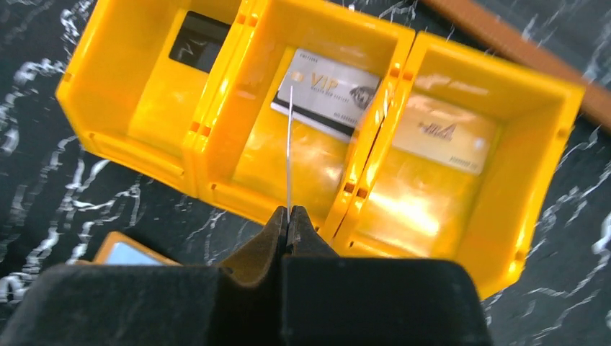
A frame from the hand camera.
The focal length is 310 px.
- true distance pixel (308, 24) to pixel (551, 242): 0.285 m.
- true distance pixel (511, 291) to pixel (481, 275): 0.081 m.
- true distance pixel (430, 174) to pixel (480, 166): 0.045 m.
- pixel (42, 48) depth (from camera): 0.333 m.
- pixel (308, 24) camera range: 0.251 m.
